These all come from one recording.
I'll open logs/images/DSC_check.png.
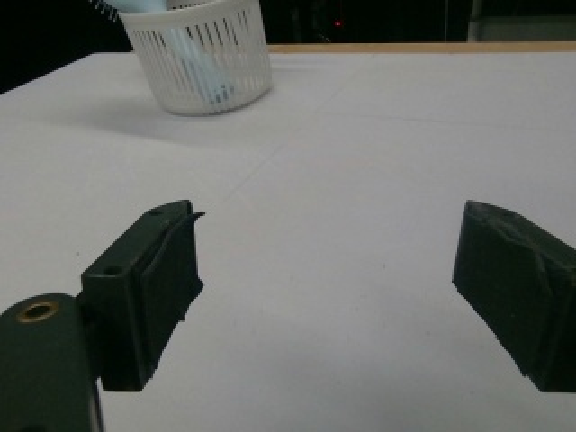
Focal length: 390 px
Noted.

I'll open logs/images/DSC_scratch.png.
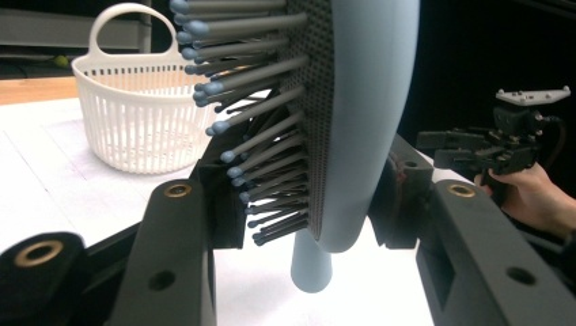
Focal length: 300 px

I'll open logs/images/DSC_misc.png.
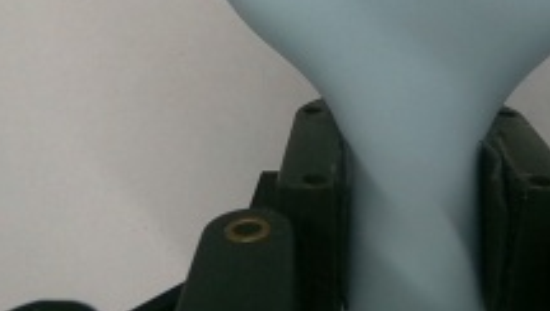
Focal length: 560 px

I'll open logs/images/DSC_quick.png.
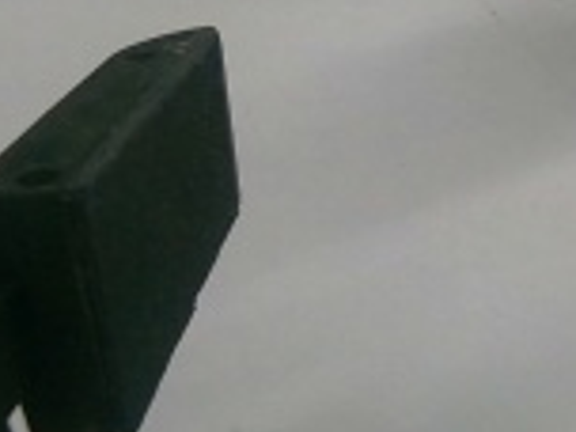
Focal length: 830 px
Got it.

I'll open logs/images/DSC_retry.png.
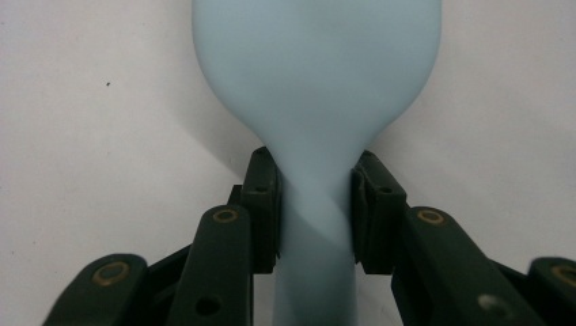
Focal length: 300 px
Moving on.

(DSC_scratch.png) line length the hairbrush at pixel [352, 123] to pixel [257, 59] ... 3.1 centimeters
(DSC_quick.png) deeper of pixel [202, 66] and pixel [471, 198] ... Pixel [471, 198]
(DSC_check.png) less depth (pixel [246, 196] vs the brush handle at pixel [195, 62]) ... Pixel [246, 196]
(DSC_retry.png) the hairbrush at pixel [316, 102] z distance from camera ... 7.7 centimeters
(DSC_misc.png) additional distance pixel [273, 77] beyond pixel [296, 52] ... 10.7 centimeters
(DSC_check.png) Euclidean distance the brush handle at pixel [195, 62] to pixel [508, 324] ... 32.0 centimeters
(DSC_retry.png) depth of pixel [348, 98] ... 7.7 centimeters
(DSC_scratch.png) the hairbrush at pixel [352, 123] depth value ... 6.9 centimeters
